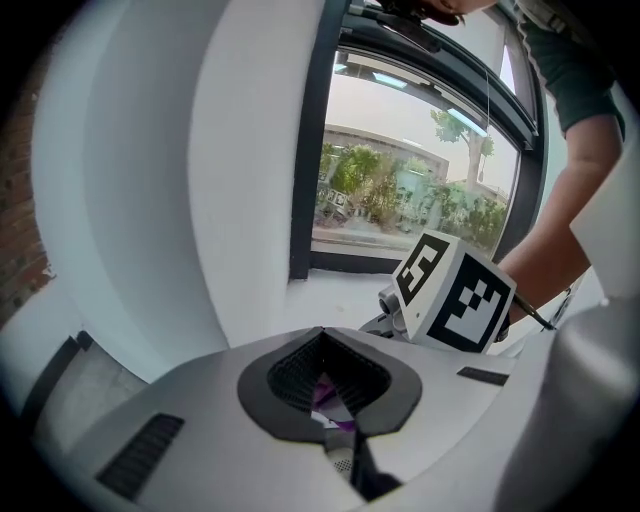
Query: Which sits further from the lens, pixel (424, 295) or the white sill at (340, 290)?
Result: The white sill at (340, 290)
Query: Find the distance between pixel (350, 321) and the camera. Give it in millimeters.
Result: 255 millimeters
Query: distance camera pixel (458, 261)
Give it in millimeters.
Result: 67 millimeters
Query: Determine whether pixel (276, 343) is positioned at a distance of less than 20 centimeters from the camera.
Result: Yes
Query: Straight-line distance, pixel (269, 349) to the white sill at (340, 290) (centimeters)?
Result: 26.8 centimeters
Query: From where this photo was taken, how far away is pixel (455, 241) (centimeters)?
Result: 7.1 centimeters
